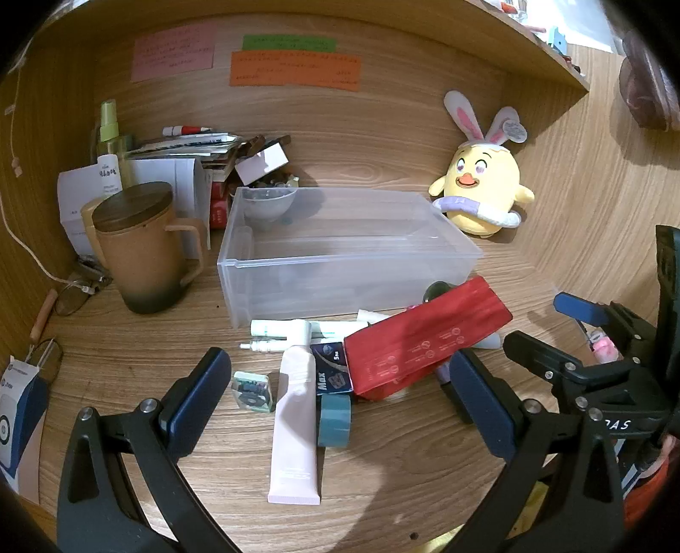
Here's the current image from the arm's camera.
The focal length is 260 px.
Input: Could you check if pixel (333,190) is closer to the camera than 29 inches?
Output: Yes.
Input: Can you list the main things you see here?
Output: There's a clear plastic bin, a lidded mug, a plush chick with bunny ears, a red packet, a pale pink tube, some papers, a spray bottle and black gripper jaws.
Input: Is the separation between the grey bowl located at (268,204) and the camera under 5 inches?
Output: No.
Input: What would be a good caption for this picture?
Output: Gripper facing a cluttered wooden desk
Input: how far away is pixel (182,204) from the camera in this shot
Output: The camera is 9.8 inches from pixel (182,204).
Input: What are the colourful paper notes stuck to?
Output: The wooden back wall
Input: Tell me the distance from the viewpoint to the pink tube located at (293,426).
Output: Estimated at 6.1 inches.
